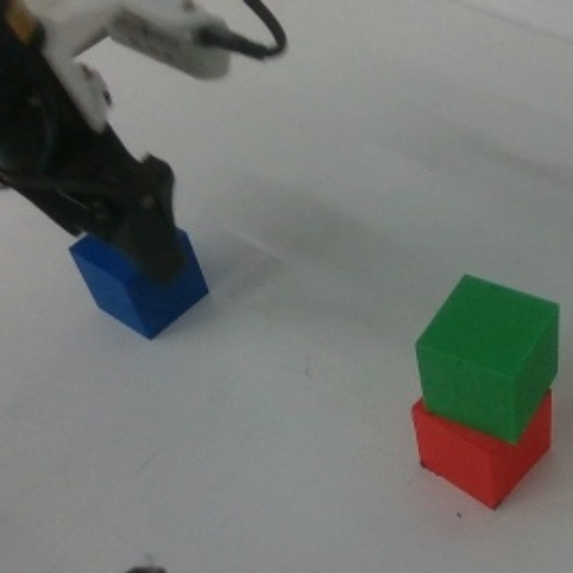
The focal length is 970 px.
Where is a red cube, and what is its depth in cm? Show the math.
Location: (481, 462)
Endpoints: (422, 456), (548, 447)
Apparent span = sqrt((548 - 422)^2 + (456 - 447)^2) = 126 px
Actual span ≈ 6.6 cm
Depth = focal length * actual span / apparent span = 970 * 6.6 / 126 = 50.8 cm
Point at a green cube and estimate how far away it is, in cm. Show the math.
Location: (488, 344)
Endpoints: (462, 424), (510, 291)
Apparent span = sqrt((510 - 462)^2 + (424 - 291)^2) = 141 px
Actual span ≈ 6.7 cm
Depth = focal length * actual span / apparent span = 970 * 6.7 / 141 = 46.1 cm
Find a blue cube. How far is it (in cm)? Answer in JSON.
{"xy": [144, 301], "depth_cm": 56.5}
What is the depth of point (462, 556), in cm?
48.0
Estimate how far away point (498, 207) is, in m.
0.625
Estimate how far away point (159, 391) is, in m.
0.556
